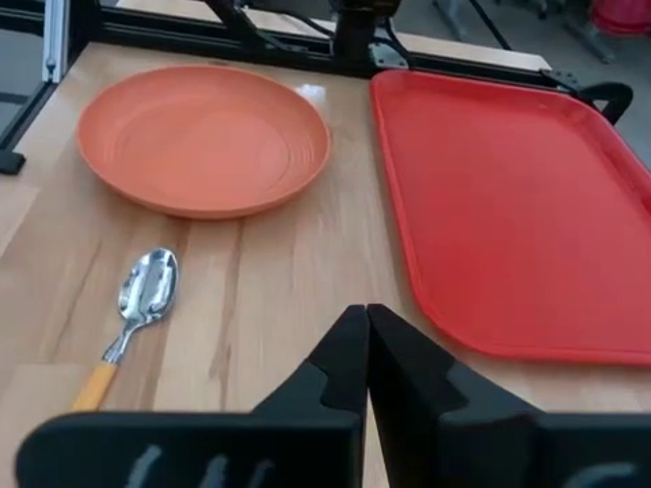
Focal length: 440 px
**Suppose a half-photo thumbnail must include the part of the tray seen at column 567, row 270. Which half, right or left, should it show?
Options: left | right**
right

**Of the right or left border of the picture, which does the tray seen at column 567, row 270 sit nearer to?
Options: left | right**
right

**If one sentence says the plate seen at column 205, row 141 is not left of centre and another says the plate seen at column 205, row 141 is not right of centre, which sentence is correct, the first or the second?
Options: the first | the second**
the second

